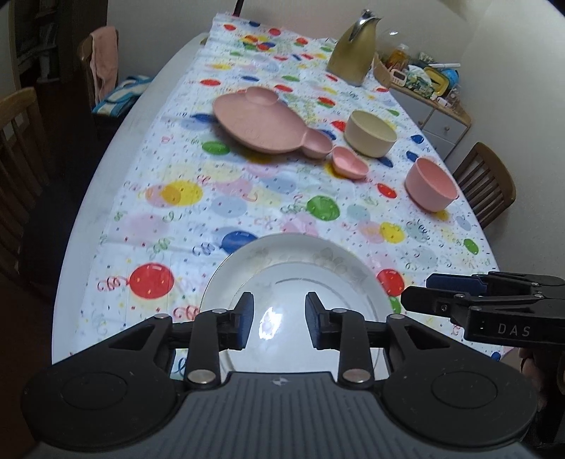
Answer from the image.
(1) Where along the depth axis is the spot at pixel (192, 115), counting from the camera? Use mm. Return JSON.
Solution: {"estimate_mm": 429}
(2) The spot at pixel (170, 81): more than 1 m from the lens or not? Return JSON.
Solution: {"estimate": false}
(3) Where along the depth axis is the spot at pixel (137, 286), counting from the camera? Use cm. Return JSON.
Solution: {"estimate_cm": 23.9}
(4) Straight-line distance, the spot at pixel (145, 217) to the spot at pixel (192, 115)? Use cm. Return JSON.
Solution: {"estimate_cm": 24.3}
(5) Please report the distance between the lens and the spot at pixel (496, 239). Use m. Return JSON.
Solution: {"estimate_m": 0.913}
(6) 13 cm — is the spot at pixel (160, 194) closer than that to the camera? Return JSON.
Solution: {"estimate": false}
